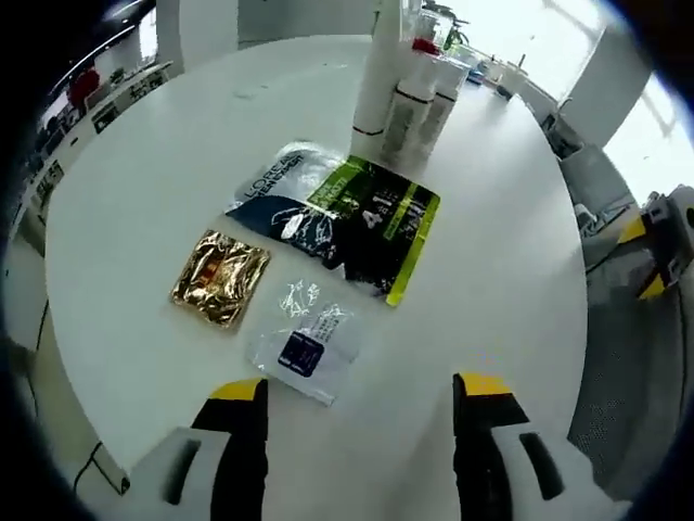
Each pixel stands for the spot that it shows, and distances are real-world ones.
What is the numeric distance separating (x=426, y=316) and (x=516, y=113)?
0.807 meters

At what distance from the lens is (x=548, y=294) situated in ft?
0.561

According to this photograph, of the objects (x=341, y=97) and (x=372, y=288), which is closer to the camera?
(x=372, y=288)

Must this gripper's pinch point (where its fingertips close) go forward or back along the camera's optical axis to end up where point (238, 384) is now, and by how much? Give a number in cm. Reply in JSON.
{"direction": "back", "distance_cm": 3.5}

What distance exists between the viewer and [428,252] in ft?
0.532

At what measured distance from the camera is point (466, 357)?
0.133 m

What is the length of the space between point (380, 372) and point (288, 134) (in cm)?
23.5

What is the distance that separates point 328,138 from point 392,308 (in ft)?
0.596

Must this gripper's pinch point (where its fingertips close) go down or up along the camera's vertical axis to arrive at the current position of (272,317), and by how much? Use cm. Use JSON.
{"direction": "up", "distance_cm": 2.6}

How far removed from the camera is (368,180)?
7.13 inches

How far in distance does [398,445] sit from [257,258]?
14.6cm

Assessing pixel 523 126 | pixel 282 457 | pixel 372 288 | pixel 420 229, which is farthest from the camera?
pixel 523 126

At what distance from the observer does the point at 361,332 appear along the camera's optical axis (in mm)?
130

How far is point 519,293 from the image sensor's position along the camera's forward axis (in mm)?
163

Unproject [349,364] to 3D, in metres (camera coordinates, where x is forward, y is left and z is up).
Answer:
(0.121, 0.004, -0.049)

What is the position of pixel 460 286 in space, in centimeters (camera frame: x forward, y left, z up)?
(15.4, -7.5, -0.8)

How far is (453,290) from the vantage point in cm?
15.2

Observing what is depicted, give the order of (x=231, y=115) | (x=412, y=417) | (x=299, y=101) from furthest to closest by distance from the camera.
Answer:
(x=299, y=101) → (x=231, y=115) → (x=412, y=417)

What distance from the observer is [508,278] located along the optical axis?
0.167 metres

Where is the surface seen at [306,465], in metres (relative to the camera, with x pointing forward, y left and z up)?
(0.091, 0.028, -0.103)

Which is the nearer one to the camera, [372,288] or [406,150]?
[372,288]

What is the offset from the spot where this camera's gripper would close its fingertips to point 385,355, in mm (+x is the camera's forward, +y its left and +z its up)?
(2, -19, 4)

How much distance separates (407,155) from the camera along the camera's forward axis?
0.604 ft

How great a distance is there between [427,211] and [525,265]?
0.371 feet

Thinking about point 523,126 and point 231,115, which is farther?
point 523,126

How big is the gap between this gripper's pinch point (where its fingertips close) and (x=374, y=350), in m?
0.015

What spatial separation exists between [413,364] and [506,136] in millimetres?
470
